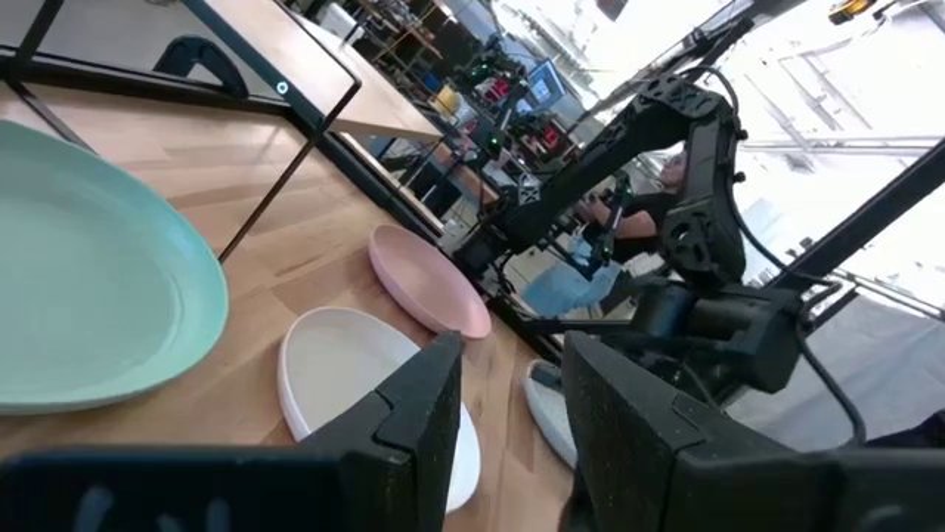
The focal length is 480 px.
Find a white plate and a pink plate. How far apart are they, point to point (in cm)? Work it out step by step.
White plate: at (346, 349), depth ≈ 40.8 cm
Pink plate: at (421, 278), depth ≈ 65.6 cm
Gap in the image plane ≈ 6.7 cm
Depth gap = 65.6 - 40.8 = 24.8 cm
Total distance = √(gap in the image plane² + depth gap²) = √(6.7² + 24.8²) = 25.7 cm
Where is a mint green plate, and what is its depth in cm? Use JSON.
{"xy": [112, 282], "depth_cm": 29.0}
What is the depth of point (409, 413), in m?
0.066
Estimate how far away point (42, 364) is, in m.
0.227
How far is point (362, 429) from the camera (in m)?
0.062
